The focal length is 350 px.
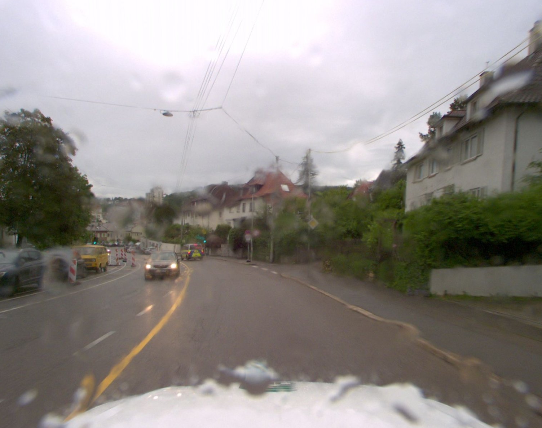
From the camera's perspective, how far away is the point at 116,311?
334 inches

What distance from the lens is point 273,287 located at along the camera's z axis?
13.3m

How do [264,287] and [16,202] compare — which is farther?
[16,202]

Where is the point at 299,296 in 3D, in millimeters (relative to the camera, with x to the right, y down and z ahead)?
(891, 2594, 10947)

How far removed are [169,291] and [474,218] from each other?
10.1m

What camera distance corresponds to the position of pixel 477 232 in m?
9.89

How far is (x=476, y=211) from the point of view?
9992 mm

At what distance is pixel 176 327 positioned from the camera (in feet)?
21.7

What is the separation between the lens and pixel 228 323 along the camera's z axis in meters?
7.02

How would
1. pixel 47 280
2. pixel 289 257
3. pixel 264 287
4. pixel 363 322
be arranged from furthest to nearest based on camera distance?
pixel 289 257 → pixel 47 280 → pixel 264 287 → pixel 363 322

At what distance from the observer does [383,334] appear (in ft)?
19.5

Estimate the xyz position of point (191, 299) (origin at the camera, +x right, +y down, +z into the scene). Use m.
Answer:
(-2.40, 2.57, 10.30)

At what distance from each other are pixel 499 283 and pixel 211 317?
824 centimetres

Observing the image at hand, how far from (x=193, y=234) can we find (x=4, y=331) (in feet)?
181

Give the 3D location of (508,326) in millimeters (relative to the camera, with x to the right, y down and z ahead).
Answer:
(4227, 1991, 6167)

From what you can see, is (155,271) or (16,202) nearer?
(155,271)

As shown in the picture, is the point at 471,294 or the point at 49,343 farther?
the point at 471,294

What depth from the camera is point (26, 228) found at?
32.4 m

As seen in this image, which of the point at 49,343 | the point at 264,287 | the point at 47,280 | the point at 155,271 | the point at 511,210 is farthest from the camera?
the point at 155,271

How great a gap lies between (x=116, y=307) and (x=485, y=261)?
10593 mm

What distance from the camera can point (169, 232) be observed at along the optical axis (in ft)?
260

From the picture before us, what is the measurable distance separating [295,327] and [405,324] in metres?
2.09

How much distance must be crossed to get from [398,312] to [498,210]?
15.5ft
